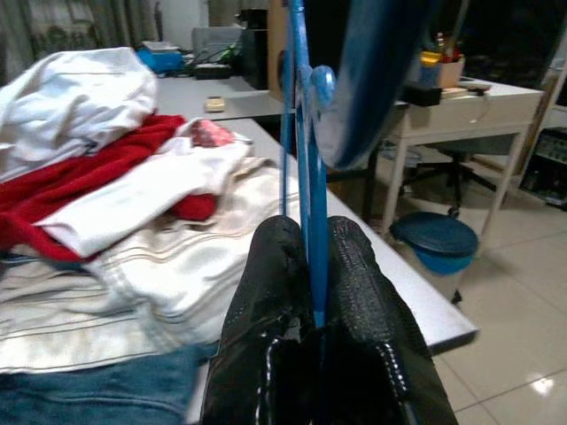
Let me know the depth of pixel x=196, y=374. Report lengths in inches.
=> 9.3
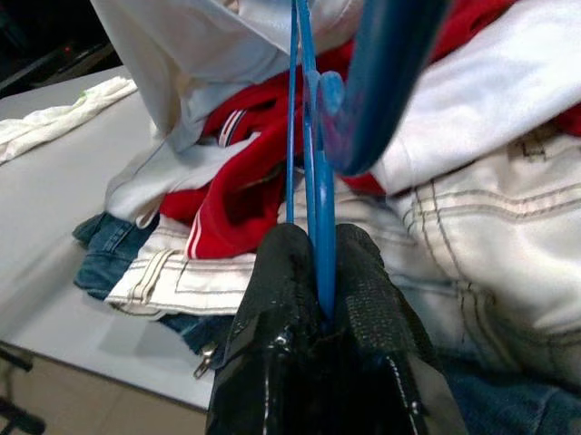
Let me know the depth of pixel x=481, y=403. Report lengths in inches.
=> 5.4
